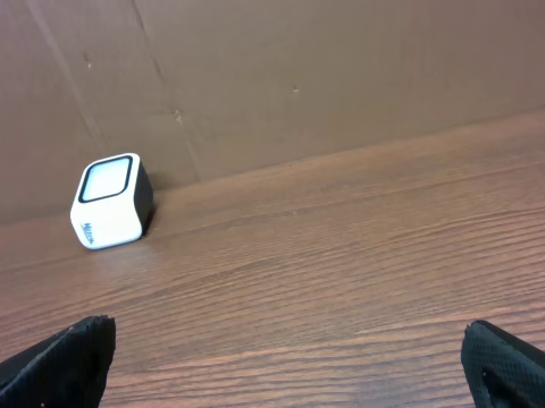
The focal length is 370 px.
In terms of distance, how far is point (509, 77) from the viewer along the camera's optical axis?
1.866 ft

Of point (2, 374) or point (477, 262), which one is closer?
point (2, 374)

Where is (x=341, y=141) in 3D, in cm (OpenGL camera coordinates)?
(11.7, 10.7, -62.2)

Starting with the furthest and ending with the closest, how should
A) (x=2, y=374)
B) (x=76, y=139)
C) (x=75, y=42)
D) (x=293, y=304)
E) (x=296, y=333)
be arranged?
1. (x=76, y=139)
2. (x=75, y=42)
3. (x=293, y=304)
4. (x=296, y=333)
5. (x=2, y=374)

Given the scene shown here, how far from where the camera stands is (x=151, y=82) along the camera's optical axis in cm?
57.9

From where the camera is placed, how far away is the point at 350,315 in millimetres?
315

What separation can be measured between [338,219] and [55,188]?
0.52 m

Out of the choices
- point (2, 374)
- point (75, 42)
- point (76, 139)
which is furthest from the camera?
point (76, 139)

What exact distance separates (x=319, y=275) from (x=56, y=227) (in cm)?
48.6

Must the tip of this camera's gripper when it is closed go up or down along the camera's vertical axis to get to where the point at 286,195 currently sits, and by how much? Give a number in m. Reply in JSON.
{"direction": "up", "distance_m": 0.047}

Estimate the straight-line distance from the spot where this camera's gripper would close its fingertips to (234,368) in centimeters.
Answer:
22.7

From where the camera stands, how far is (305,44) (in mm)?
549

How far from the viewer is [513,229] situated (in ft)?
1.18

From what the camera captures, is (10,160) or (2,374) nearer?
(2,374)

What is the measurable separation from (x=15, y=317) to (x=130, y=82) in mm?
360

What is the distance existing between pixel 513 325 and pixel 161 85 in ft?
1.80

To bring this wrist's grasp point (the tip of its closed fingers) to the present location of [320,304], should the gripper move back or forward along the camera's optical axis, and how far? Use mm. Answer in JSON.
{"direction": "forward", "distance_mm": 240}

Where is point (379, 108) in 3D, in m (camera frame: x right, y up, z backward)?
(0.176, 0.157, -0.594)

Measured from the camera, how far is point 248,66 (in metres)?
0.56

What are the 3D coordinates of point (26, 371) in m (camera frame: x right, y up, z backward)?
(-0.044, -0.030, -0.067)

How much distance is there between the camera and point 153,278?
0.43 m

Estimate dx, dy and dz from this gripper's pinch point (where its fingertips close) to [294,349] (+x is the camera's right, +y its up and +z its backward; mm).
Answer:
(14, -84, -204)

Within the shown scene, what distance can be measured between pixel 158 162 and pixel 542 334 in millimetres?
575

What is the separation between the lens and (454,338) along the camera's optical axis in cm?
27.2

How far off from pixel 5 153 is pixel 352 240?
0.60 m

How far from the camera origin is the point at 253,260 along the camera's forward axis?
0.42 metres
